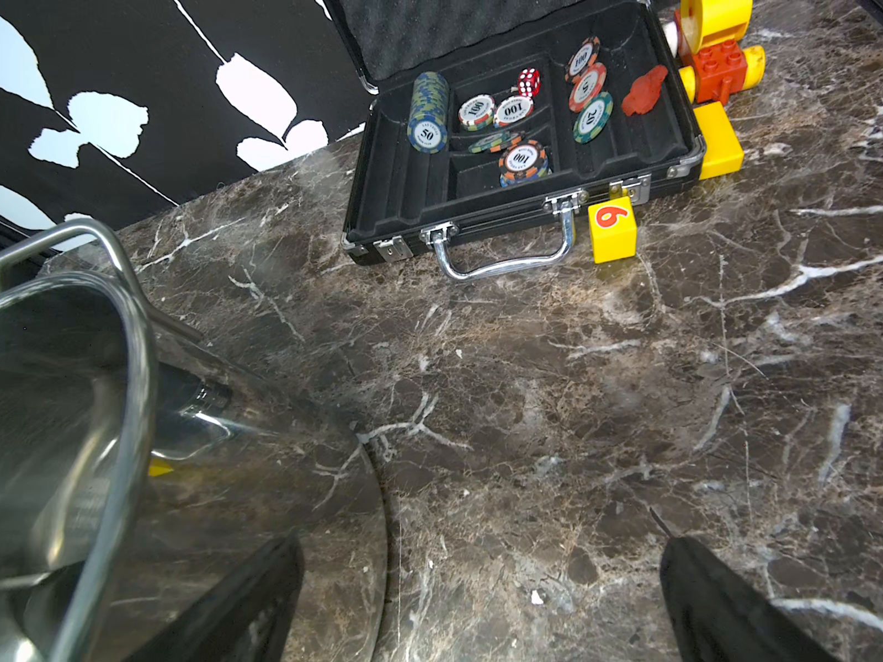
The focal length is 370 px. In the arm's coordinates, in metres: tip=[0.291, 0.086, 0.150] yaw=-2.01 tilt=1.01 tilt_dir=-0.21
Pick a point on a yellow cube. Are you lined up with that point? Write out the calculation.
Yellow cube: pixel (612, 219)
Spot straight below the gripper: (560, 558)
Offset right in the picture ≈ 0.059 m
Offset up in the picture ≈ 0.183 m
Picture right, in the arm's axes = (cos(yaw), sin(yaw)) = (cos(-2.01), sin(-2.01)) = (-0.425, -0.905)
Picture up, in the arm's axes = (-sin(yaw), cos(yaw)) = (0.905, -0.425)
Move = offset right × picture right + offset up × picture up = 0.059 × (-0.425, -0.905) + 0.183 × (0.905, -0.425) = (0.141, -0.131) m
Goal = tip + move = (0.291, 0.086) + (0.141, -0.131) = (0.432, -0.045) m
Distance to move = √(0.141² + (-0.131)²) = 0.192 m
Lined up (within 0.02 m)? 0.192 ≥ 0.02, so no
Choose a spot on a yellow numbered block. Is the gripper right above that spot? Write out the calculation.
Yellow numbered block: pixel (722, 159)
Spot straight below the gripper: (560, 558)
Offset right in the picture ≈ 0.136 m
Offset up in the picture ≈ 0.222 m
Picture right, in the arm's axes = (cos(yaw), sin(yaw)) = (cos(-2.01), sin(-2.01)) = (-0.425, -0.905)
Picture up, in the arm's axes = (-sin(yaw), cos(yaw)) = (0.905, -0.425)
Move = offset right × picture right + offset up × picture up = 0.136 × (-0.425, -0.905) + 0.222 × (0.905, -0.425) = (0.143, -0.217) m
Goal = tip + move = (0.291, 0.086) + (0.143, -0.217) = (0.434, -0.131) m
Distance to move = √(0.143² + (-0.217)²) = 0.260 m
Lined up (within 0.02 m)? 0.260 ≥ 0.02, so no
